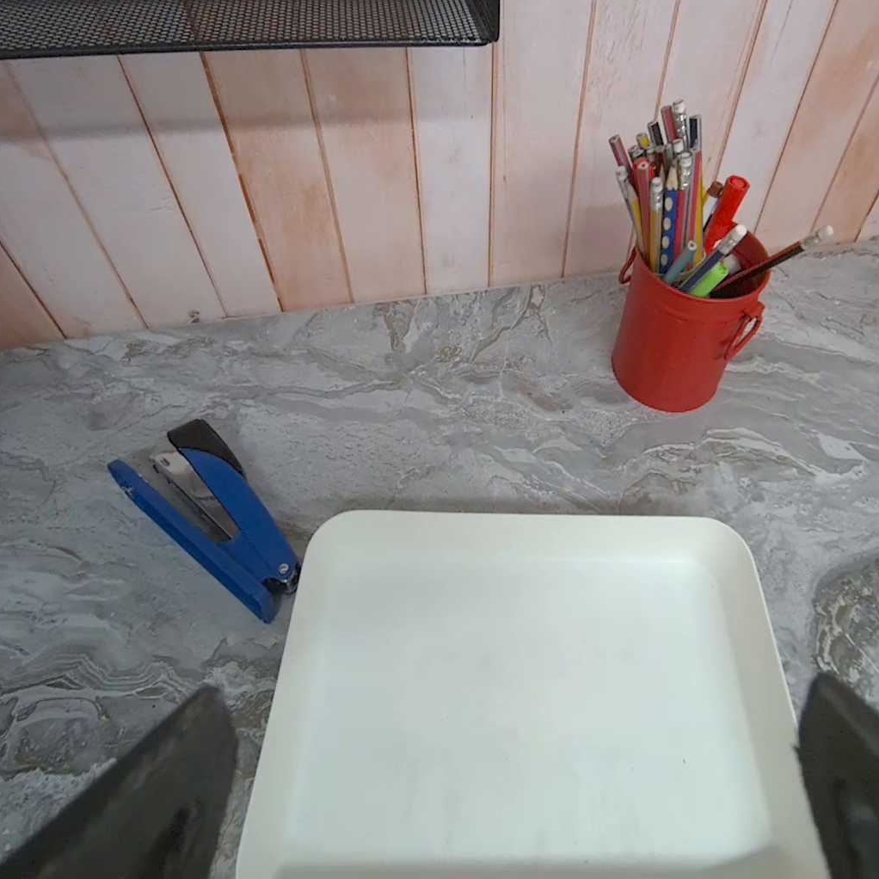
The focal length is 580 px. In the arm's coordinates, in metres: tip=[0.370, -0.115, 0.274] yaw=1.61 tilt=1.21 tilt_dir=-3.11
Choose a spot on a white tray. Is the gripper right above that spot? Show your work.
White tray: pixel (533, 694)
Spot straight below the gripper: (499, 856)
Error right in the picture: about 0.018 m
Error up in the picture: about 0.068 m
Picture right, in the arm's axes = (cos(yaw), sin(yaw)) = (cos(1.61), sin(1.61)) = (-0.039, 0.999)
Picture up, in the arm's axes = (-sin(yaw), cos(yaw)) = (-0.999, -0.039)
Move = error right * picture right + error up * picture up = 0.018 * (-0.039, 0.999) + 0.068 * (-0.999, -0.039) = (-0.069, 0.015) m
Target = tip + move = (0.370, -0.115) + (-0.069, 0.015) = (0.301, -0.100) m
Length of the move = sqrt((-0.069)^2 + 0.015^2) = 0.071 m
Lined up (within 0.02 m)? 0.071 >= 0.02, so no
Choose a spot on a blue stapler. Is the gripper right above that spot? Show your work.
Blue stapler: pixel (241, 550)
Spot straight below the gripper: (499, 856)
Error right in the picture: about -0.160 m
Error up in the picture: about 0.135 m
Picture right, in the arm's axes = (cos(yaw), sin(yaw)) = (cos(1.61), sin(1.61)) = (-0.039, 0.999)
Picture up, in the arm's axes = (-sin(yaw), cos(yaw)) = (-0.999, -0.039)
Move = error right * picture right + error up * picture up = -0.160 * (-0.039, 0.999) + 0.135 * (-0.999, -0.039) = (-0.129, -0.165) m
Target = tip + move = (0.370, -0.115) + (-0.129, -0.165) = (0.241, -0.280) m
Length of the move = sqrt((-0.129)^2 + (-0.165)^2) = 0.209 m
Lined up (within 0.02 m)? 0.209 >= 0.02, so no
